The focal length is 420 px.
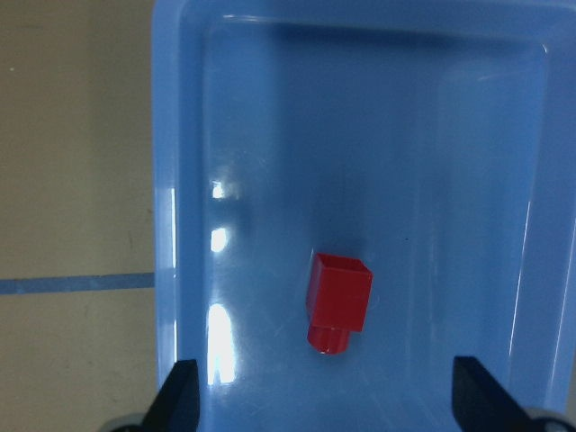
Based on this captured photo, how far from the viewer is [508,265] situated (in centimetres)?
28.8

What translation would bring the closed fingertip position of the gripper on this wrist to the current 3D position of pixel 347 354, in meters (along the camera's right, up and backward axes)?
(0.027, -0.037, -0.129)

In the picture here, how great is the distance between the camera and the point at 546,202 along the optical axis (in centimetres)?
27.5

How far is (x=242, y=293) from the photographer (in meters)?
0.275

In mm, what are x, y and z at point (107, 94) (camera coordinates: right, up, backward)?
(-109, 73, -248)

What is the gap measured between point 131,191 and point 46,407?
15.7 cm

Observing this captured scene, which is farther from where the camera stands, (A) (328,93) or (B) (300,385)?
(B) (300,385)

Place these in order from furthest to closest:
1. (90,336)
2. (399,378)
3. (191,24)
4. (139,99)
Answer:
1. (399,378)
2. (90,336)
3. (139,99)
4. (191,24)

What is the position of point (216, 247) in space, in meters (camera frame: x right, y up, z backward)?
(-0.047, -0.019, -0.268)

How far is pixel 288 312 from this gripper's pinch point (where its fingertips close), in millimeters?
121

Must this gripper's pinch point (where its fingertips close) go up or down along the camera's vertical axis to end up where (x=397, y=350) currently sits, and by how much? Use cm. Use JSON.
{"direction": "down", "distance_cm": 3.5}

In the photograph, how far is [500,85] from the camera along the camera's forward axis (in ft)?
0.879

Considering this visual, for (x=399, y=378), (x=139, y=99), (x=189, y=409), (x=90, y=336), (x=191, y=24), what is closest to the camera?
(x=189, y=409)

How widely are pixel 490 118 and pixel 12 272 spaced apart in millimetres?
319

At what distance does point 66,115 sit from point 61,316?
0.126 meters

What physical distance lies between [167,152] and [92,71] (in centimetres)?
7.1

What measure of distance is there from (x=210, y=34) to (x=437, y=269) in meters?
0.209

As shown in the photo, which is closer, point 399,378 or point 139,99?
point 139,99

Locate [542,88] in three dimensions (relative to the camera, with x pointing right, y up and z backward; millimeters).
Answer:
(163, 84, -269)

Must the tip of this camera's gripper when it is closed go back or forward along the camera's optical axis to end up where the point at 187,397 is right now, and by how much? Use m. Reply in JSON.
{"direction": "back", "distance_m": 0.028}

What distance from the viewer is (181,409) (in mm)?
125

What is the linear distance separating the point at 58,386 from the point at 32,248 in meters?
0.094

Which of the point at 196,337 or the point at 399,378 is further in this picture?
the point at 399,378

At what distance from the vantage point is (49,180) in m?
0.253

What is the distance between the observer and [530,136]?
274mm

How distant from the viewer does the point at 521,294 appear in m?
0.288

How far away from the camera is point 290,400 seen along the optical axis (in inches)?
11.43
